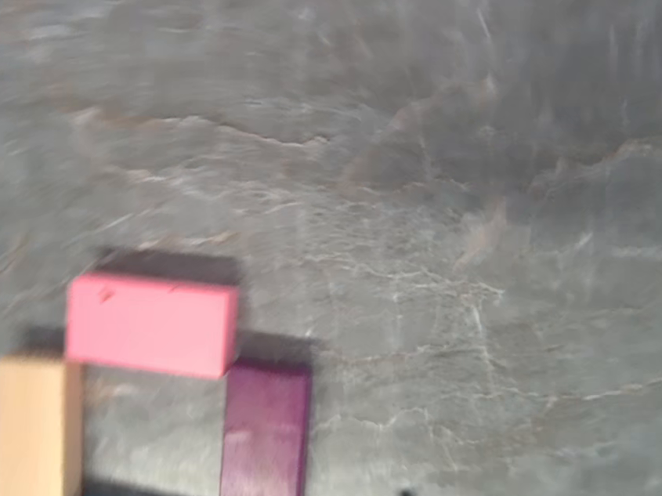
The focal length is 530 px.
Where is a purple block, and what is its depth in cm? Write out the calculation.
Position in the image: (266, 425)
Opposite edges: (223, 453), (305, 459)
Size in the image = √((305 - 223)² + (459 - 453)²) = 82 px
Actual size ≈ 2.9 cm
Depth = focal length · actual size / size in the image = 530 · 2.9 / 82 = 18.7 cm
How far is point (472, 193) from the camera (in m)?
0.184
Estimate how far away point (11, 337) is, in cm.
21.5
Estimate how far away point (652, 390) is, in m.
0.177
